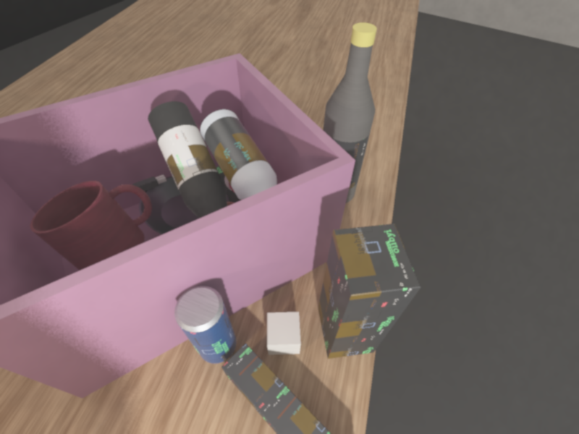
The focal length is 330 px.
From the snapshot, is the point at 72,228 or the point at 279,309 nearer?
the point at 72,228

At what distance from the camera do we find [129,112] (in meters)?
0.496

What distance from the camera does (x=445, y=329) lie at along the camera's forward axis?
1.115m

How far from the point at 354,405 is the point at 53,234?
1.375ft

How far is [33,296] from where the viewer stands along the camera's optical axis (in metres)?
0.275

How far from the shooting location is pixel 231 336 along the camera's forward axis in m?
0.423

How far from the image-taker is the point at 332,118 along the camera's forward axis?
1.619ft

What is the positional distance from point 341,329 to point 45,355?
301 mm

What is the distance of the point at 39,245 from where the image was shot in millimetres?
481

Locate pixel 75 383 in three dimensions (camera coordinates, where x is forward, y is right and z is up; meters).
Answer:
(0.390, -0.253, -0.198)

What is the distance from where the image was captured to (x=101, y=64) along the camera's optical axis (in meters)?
0.944

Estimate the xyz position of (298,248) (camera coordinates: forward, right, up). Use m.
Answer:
(0.461, 0.013, -0.044)

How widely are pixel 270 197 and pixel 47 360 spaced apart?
278mm

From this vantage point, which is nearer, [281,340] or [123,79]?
[281,340]

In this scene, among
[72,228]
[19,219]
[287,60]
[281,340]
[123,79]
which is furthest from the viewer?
[287,60]

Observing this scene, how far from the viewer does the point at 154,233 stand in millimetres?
580

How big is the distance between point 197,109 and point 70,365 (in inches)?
15.83

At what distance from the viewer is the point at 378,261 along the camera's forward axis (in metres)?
0.317

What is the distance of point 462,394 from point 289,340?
2.808 feet

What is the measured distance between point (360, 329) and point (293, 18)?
1.138 metres

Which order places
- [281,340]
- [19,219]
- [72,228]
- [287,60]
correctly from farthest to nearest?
[287,60] > [19,219] > [281,340] > [72,228]

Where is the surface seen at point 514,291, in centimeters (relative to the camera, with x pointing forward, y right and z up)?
(120.3, 82.3, -27.4)

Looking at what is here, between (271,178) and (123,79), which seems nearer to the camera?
(271,178)
